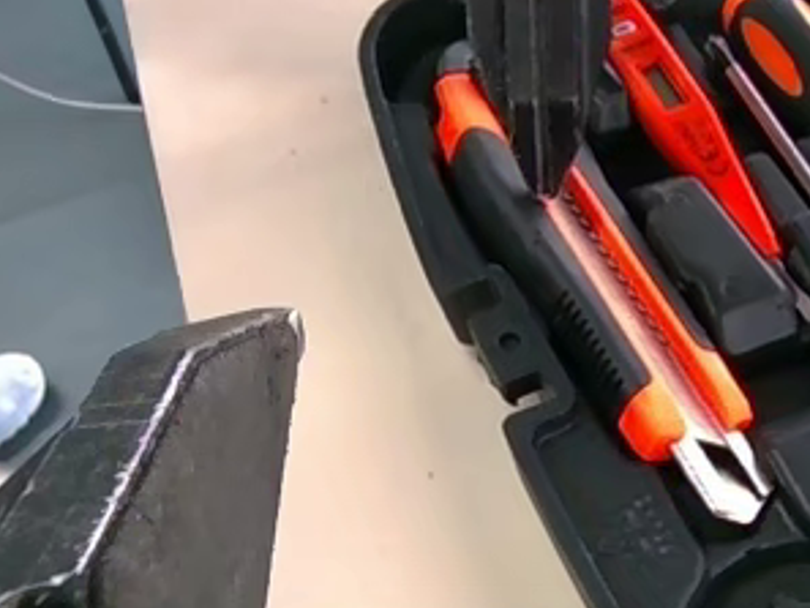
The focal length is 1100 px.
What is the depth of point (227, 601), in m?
0.08
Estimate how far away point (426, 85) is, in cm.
28.8
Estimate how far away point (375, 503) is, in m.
0.22
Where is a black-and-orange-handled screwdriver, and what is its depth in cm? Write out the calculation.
Location: (530, 235)
Edge pixels: (546, 321), (612, 278)
Apparent span = sqrt((612 - 546)^2 + (321 - 278)^2) = 79 px
Real span: about 1.8 cm
Depth = focal length * real span / apparent span = 1100 * 1.8 / 79 = 25.1 cm
